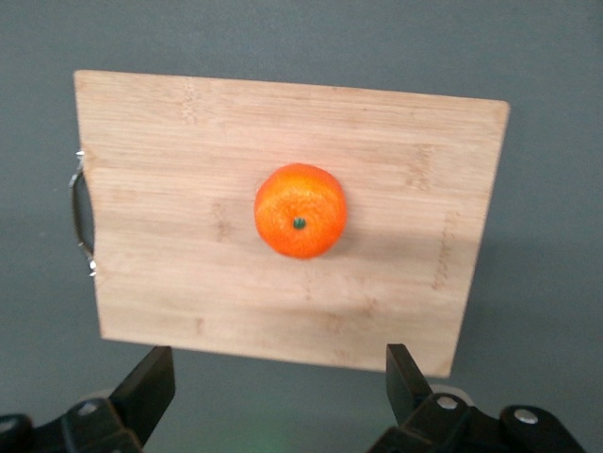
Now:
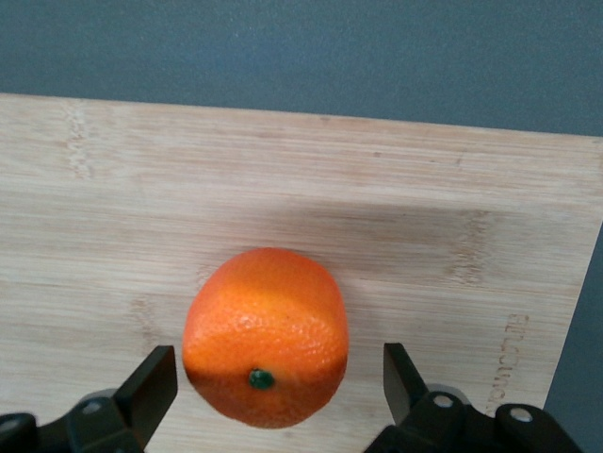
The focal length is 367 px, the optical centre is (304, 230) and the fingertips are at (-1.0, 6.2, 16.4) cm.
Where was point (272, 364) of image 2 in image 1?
[306, 215]
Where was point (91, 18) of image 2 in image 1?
[197, 29]
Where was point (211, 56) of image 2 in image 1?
[267, 52]
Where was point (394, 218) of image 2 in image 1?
[375, 148]
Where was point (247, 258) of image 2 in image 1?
[288, 168]
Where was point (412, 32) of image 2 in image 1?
[386, 38]
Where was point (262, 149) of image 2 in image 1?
[297, 106]
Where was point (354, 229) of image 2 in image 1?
[351, 156]
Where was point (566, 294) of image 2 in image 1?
[481, 198]
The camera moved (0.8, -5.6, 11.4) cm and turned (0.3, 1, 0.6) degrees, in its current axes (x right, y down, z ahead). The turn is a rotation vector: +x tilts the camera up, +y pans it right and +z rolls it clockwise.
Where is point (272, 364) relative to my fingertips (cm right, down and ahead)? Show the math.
Same point in image 1: (306, 215)
Lens distortion: small
With the camera's turn undone = (306, 215) rotated by (-0.3, -1, -0.6) degrees = (299, 217)
Disparity in y = 217 − 364 = -147 px
Pixels from centre = 217 − 230 = -13 px
Depth = (focal length × move down − pixels from centre × move ahead) ÷ disparity = (367 × (-5.6) − (-13) × 11.4) ÷ (-147) = (-2055.2 − (-148.2)) ÷ (-147) = -1907 ÷ (-147) = 13.0 cm
Right of the camera = (x − centre x) × depth ÷ focal length = (272 − 304) × 13.0 ÷ 367 = -1.1 cm
Down from the camera = (y − centre y) × depth ÷ focal length = (364 − 230) × 13.0 ÷ 367 = 4.7 cm
Offset = (right, down, depth) − fingertips = (-1.1, 4.7, 13.0) − (-1.0, 6.2, 16.4) = (-0.1, -1.5, -3.4) cm
Between the fingers? maybe
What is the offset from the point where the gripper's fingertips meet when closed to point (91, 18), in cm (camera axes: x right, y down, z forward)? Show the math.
Same point in image 1: (197, 29)
Lens distortion: small
With the camera's turn undone = (197, 29) rotated by (-0.3, -1, -0.6) degrees = (188, 32)
Disparity in x = 188 − 91 = 97 px
Pixels from centre = 188 − 304 = -116 px
Depth = (focal length × move right − pixels from centre × move ahead) ÷ disparity = (367 × 0.8 − (-116) × 11.4) ÷ 97 = (293.6 − (-1322.4)) ÷ 97 = 1616 ÷ 97 = 16.7 cm
Right of the camera = (x − centre x) × depth ÷ focal length = (91 − 304) × 16.7 ÷ 367 = -9.7 cm
Down from the camera = (y − centre y) × depth ÷ focal length = (18 − 230) × 16.7 ÷ 367 = -9.6 cm
Offset = (right, down, depth) − fingertips = (-9.7, -9.6, 16.7) − (-1.0, 6.2, 16.4) = (-8.7, -15.8, 0.3) cm
Between the fingers? no
